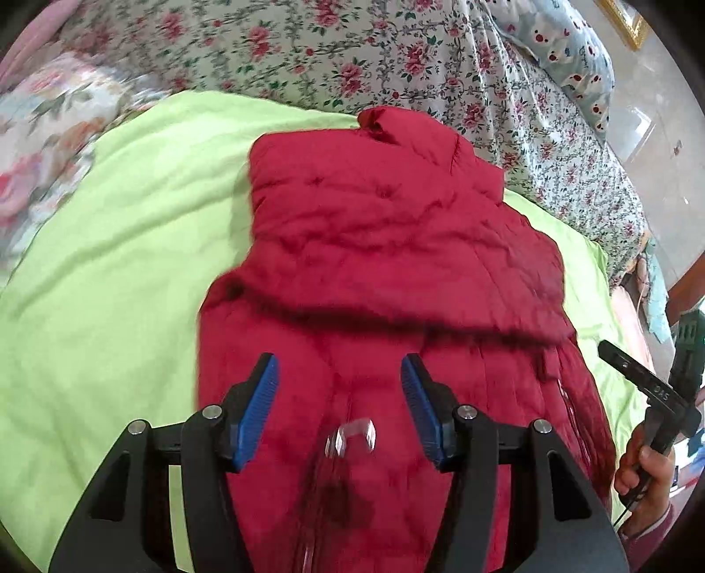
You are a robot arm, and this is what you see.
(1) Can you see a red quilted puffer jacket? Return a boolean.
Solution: true
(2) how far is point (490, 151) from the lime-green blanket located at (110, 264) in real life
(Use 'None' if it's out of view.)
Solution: about 60.1 cm
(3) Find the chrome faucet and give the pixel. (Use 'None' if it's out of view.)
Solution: None
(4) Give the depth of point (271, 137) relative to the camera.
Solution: about 22.7 cm
